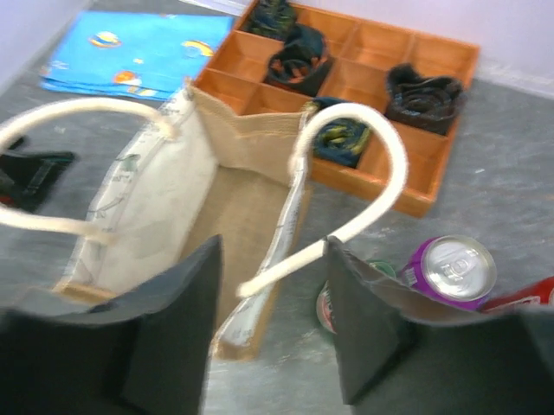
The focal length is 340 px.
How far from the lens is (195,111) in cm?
33.0

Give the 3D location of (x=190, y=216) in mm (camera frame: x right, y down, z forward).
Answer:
(-106, 10, 411)

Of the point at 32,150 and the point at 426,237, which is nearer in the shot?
the point at 426,237

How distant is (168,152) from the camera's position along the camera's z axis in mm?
324

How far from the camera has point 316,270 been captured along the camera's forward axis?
15.29 inches

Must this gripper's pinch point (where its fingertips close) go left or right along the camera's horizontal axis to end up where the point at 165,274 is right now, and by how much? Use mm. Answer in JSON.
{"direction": "left", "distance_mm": 31}

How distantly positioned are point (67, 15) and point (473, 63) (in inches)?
27.42

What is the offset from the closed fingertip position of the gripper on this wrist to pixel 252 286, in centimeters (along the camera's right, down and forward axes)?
(-1.5, 3.8, 8.8)

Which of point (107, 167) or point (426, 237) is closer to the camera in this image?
point (426, 237)

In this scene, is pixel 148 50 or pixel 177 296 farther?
pixel 148 50

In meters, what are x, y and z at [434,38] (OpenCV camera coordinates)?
(0.224, -0.242, 0.475)

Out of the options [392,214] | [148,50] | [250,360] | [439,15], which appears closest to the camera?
[250,360]

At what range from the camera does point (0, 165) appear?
1.060ft

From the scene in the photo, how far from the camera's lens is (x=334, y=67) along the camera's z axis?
45.9cm

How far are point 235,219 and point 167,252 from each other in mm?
90

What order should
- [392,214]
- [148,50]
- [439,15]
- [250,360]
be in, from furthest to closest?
[148,50] > [439,15] > [392,214] > [250,360]

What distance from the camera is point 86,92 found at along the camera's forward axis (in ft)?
1.745

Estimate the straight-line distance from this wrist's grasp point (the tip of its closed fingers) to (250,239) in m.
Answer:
0.261

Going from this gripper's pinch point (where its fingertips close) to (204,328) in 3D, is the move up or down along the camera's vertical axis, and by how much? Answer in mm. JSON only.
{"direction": "down", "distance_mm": 21}

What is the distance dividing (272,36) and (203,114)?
0.782 feet

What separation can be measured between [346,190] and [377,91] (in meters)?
0.167

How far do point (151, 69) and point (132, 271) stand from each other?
0.359 m

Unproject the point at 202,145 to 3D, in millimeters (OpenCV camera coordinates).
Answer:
(-82, -70, 374)

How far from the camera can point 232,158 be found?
1.274 feet

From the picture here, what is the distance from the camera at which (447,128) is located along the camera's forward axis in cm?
39.3

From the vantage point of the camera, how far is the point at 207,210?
42.7 centimetres

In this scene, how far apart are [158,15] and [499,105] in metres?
0.571
